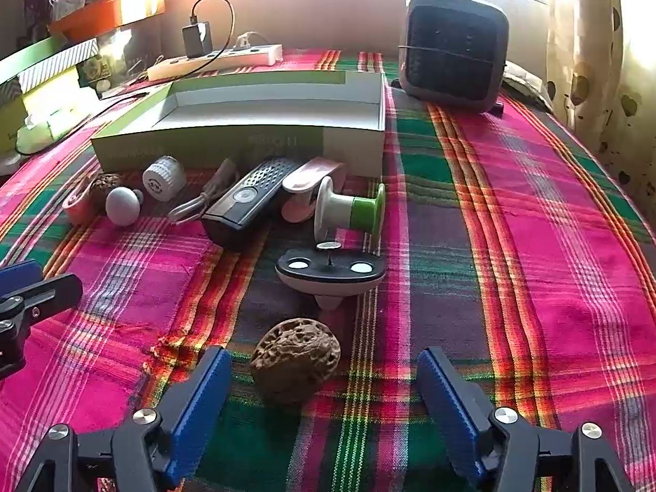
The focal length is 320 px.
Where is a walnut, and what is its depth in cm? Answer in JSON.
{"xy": [298, 352], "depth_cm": 9.8}
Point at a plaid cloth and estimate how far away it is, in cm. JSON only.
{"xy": [523, 263], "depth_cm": 15.6}
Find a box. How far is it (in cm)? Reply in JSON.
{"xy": [272, 128], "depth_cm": 18.7}
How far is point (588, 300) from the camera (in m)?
0.14
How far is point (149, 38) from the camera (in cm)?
52.6
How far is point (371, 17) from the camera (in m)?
0.50
